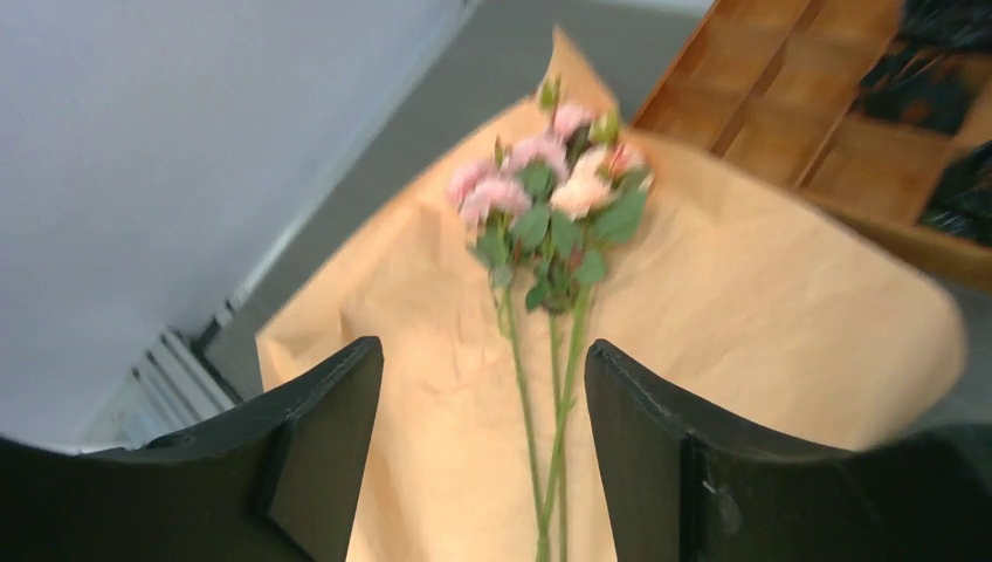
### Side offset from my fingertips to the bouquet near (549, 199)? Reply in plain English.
6.7 centimetres to the right.

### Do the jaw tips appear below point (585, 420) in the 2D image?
No.

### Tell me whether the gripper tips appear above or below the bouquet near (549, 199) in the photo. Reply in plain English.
In the photo, the gripper tips are below the bouquet near (549, 199).

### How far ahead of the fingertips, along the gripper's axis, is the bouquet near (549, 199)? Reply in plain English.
Roughly 33.3 centimetres.

